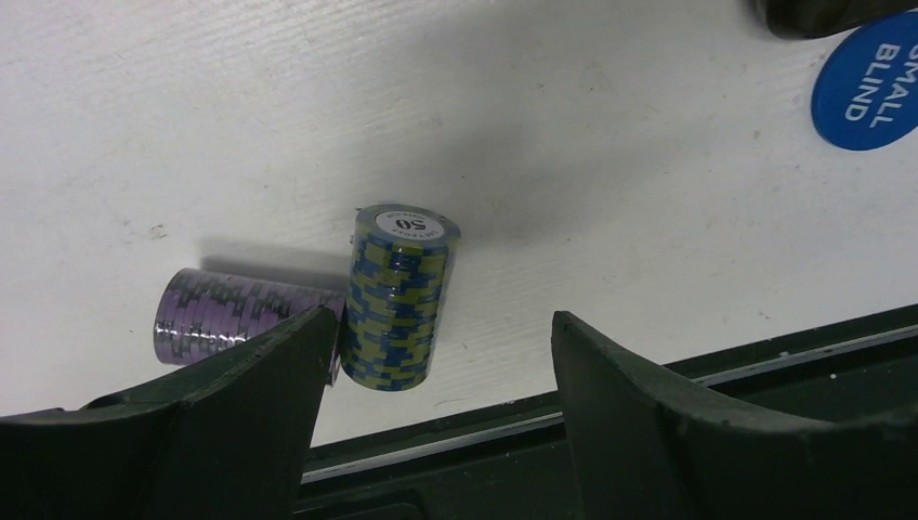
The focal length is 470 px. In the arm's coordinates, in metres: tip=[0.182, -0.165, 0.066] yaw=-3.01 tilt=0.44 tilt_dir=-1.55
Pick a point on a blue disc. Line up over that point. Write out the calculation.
Blue disc: at (865, 94)
Going straight down, the gripper lands at: (439, 282)
Gap right in the picture ≈ 0.163 m
Gap up in the picture ≈ 0.062 m
Picture right, in the arm's axes = (cos(yaw), sin(yaw)) = (cos(-3.01), sin(-3.01)) = (-0.991, -0.131)
Picture up, in the arm's axes = (-sin(yaw), cos(yaw)) = (0.131, -0.991)
Move = gap right * picture right + gap up * picture up = 0.163 * (-0.991, -0.131) + 0.062 * (0.131, -0.991) = (-0.153, -0.083) m
Target = tip + move = (0.182, -0.165) + (-0.153, -0.083) = (0.029, -0.248) m
Distance to move = sqrt((-0.153)^2 + (-0.083)^2) = 0.174 m
Already lined up (within 0.02 m)? 0.174 >= 0.02, so no
